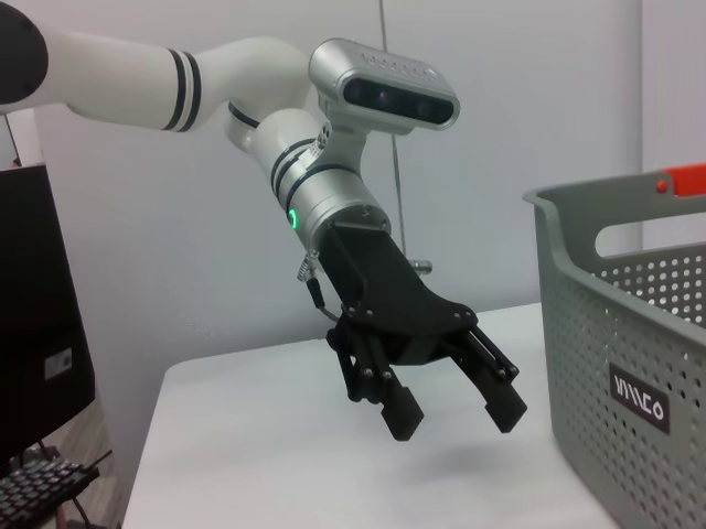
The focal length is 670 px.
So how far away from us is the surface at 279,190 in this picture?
About 50 centimetres from the camera.
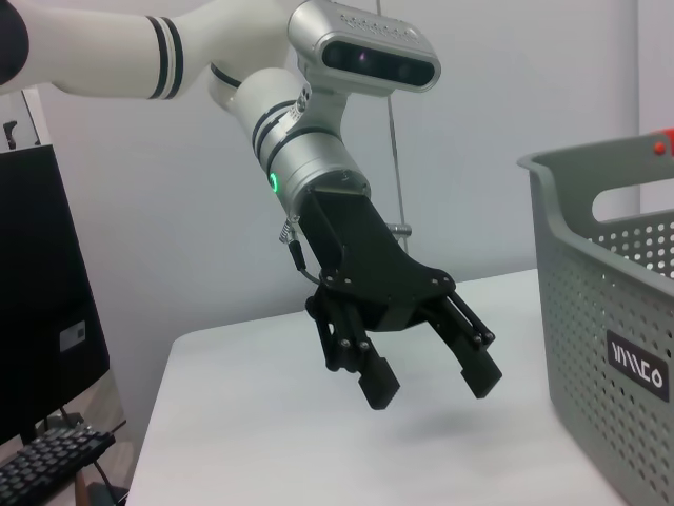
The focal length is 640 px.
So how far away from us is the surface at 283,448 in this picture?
About 48 centimetres from the camera.
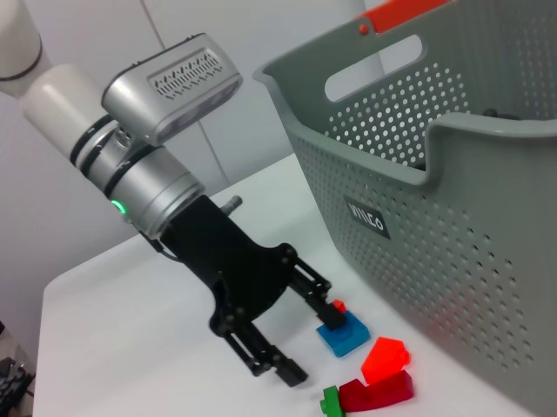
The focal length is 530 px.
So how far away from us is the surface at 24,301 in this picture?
About 76 centimetres from the camera.
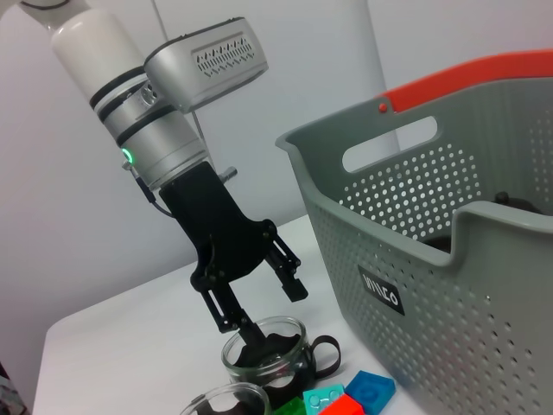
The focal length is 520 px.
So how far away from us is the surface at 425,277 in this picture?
About 29 centimetres from the camera.
